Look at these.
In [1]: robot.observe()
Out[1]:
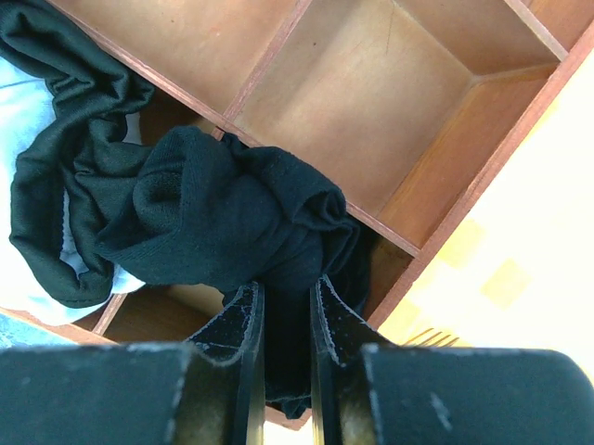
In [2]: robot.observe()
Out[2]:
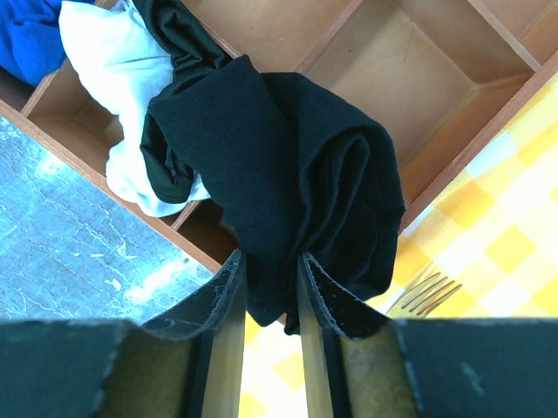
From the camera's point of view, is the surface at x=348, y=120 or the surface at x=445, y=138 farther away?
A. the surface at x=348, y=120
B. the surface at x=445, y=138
B. the surface at x=445, y=138
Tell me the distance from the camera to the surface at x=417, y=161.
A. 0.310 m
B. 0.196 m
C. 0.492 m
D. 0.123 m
B. 0.196 m
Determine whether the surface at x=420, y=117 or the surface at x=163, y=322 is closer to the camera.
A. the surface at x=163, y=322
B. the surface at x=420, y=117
A. the surface at x=163, y=322
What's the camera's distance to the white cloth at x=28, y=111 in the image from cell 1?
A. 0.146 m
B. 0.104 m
B. 0.104 m
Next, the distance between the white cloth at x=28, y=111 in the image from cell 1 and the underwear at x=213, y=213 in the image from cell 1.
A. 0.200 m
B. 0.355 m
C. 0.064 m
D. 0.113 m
C. 0.064 m
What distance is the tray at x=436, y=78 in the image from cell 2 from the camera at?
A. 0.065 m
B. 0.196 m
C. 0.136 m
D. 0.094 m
B. 0.196 m
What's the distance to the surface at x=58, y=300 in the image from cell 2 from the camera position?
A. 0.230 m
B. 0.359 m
A. 0.230 m
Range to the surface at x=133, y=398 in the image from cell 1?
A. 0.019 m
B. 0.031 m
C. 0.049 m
B. 0.031 m
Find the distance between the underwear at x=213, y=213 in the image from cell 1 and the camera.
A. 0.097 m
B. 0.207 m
A. 0.097 m
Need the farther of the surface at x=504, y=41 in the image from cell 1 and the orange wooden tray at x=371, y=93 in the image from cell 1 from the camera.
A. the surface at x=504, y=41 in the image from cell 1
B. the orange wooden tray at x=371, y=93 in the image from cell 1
B. the orange wooden tray at x=371, y=93 in the image from cell 1
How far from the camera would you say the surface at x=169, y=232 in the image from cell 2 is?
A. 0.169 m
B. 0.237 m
A. 0.169 m
